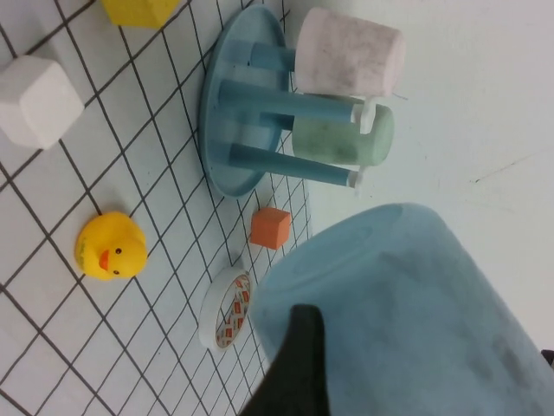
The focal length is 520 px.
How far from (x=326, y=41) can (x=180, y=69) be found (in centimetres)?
13.7

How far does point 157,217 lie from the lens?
43.5 centimetres

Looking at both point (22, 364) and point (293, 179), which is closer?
point (22, 364)

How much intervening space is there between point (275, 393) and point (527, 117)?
59.2 centimetres

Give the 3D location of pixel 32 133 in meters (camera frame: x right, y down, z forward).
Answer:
(-0.124, -0.040, 0.266)

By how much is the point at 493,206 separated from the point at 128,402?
20.00 inches

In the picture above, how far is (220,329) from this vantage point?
0.614 m

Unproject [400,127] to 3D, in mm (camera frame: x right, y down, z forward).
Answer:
(153, -107, 668)

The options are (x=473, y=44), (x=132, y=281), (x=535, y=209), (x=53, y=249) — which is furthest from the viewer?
(x=535, y=209)

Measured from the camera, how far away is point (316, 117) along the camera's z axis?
459 millimetres

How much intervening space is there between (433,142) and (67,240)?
473 millimetres

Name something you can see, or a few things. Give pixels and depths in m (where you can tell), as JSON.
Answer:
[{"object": "tape roll", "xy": [228, 309]}, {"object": "white block", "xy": [37, 100], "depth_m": 0.262}, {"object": "orange cube", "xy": [271, 228], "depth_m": 0.621}]

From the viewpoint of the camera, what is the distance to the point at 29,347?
0.332m

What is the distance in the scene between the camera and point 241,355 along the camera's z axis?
708 mm

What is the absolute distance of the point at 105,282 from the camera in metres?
0.389

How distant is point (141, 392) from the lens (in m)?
0.475

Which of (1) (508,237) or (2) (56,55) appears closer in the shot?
(2) (56,55)

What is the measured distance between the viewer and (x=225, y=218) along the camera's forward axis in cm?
56.0
